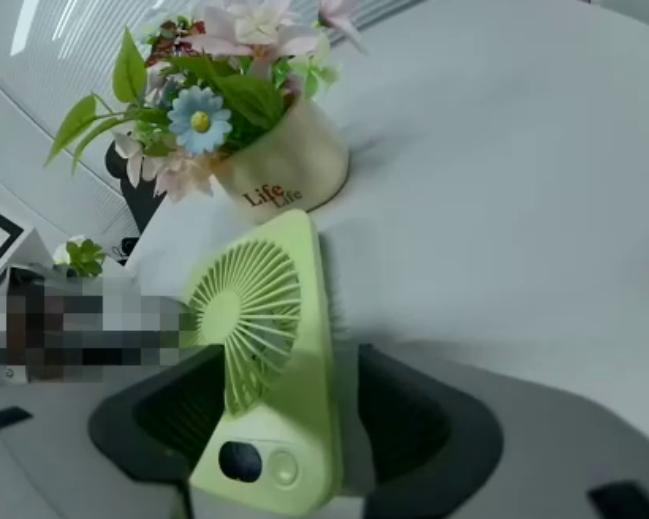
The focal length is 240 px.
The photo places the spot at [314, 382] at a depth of 9 centimetres.
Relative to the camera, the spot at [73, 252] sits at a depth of 25 centimetres.
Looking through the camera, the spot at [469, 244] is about 13 centimetres away.
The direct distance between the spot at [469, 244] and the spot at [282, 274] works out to 10 centimetres.
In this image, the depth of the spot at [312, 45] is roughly 10 centimetres.
